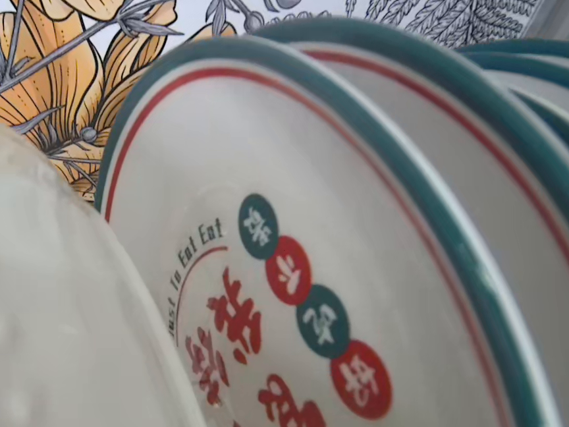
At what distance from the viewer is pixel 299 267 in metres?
0.121

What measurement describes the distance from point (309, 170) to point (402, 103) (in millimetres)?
24

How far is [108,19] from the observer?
344mm

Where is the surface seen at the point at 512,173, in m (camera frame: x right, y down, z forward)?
(0.039, -0.005, 0.098)

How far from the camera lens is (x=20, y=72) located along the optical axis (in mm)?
338

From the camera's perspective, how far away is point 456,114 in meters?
0.105

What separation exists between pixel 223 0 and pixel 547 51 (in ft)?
0.817

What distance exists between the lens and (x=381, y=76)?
11.5 centimetres

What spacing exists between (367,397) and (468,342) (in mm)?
39

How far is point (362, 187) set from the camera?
93 mm

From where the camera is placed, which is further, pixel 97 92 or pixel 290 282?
pixel 97 92

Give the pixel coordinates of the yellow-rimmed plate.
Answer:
(53, 405)

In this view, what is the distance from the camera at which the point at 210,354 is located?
16.1 cm

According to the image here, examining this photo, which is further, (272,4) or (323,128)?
(272,4)

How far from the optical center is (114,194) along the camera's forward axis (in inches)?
7.17

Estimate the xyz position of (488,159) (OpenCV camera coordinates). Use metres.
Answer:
(0.036, -0.008, 0.100)

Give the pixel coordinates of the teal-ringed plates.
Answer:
[421, 349]

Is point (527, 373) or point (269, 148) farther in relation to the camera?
point (269, 148)
